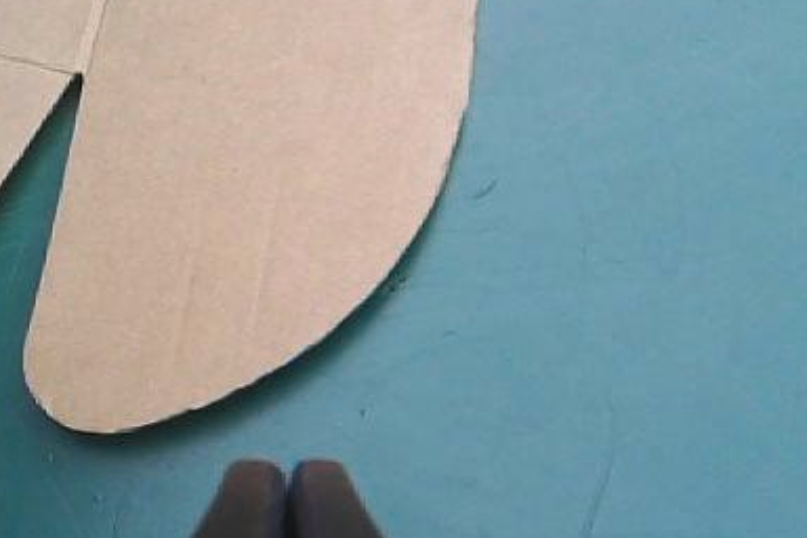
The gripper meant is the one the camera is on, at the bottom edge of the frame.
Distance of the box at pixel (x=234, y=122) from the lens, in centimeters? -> The box has a depth from the camera of 26.2cm.
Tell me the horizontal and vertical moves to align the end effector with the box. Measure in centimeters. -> To aim the arm at the box, jog it 1.2cm to the left and 1.4cm up.
